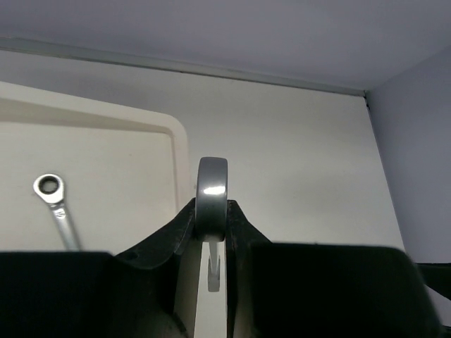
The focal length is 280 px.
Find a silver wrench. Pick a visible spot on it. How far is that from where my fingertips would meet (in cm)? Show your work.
Where the fingertips would meet: pixel (212, 204), depth ≈ 14.9 cm
Silver wrench: pixel (49, 184), depth ≈ 23.8 cm
Forward = object depth − fingertip depth = 23.8 − 14.9 = 8.9 cm
Right of the fingertips ≈ -14.5 cm
Down from the fingertips ≈ -0.7 cm
Straight-line distance = √(forward² + right² + down²) = √(8.9² + (-14.5)² + (-0.7)²) = 17.0 cm
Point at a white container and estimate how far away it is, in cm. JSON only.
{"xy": [120, 156], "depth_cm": 27.0}
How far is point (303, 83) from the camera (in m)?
0.773
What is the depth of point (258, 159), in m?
0.646
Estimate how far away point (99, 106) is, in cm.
25.4
